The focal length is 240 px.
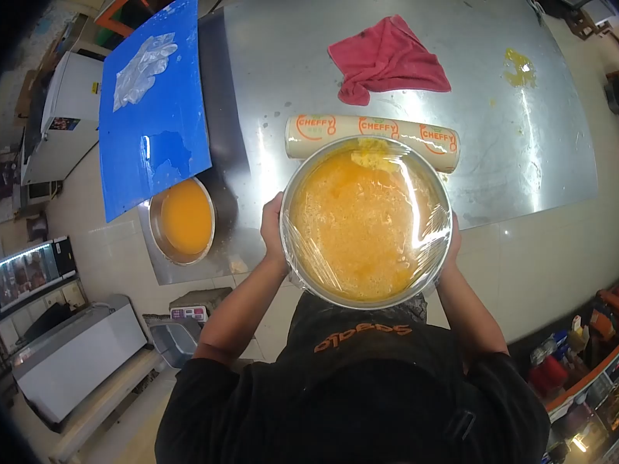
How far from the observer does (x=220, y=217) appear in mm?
546

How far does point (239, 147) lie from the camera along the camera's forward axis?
506 millimetres

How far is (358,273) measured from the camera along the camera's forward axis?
33.0 cm

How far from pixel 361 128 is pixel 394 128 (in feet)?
0.189

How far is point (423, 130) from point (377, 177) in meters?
0.147

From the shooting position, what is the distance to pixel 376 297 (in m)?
0.322

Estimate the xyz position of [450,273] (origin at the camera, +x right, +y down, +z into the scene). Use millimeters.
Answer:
(206, 62, 303)

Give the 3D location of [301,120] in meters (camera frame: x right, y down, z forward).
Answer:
(-0.016, -0.197, 0.391)

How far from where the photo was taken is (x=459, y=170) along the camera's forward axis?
16.94 inches

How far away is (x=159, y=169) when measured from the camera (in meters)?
0.444

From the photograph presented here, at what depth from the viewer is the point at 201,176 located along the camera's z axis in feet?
1.786

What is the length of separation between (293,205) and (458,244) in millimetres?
247

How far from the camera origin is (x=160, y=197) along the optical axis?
51.8 cm

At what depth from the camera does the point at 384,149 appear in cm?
28.9

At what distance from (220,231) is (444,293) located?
49.7 centimetres

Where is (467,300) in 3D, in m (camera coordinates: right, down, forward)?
(0.236, 0.105, 0.291)

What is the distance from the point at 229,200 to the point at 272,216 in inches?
10.56

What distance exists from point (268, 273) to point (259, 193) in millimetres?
230
